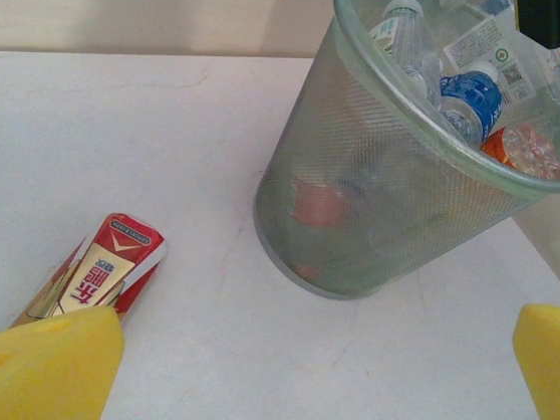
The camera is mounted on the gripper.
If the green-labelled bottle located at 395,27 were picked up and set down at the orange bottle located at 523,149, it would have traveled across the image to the right.
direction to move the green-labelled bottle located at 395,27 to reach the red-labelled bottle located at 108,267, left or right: left
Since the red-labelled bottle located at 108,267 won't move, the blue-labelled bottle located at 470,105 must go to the left in the image to meet it.
